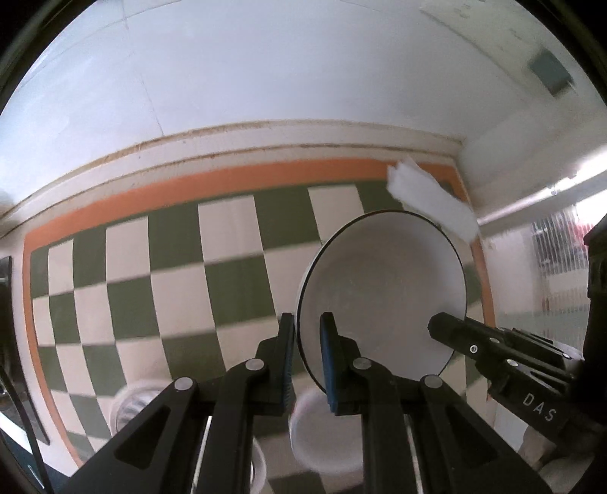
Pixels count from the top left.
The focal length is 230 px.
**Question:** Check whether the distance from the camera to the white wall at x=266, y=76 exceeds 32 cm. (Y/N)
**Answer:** N

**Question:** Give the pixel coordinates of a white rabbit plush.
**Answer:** I can't answer that: there isn't a white rabbit plush in the photo.

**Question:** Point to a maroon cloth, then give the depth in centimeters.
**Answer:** I can't spot any maroon cloth.

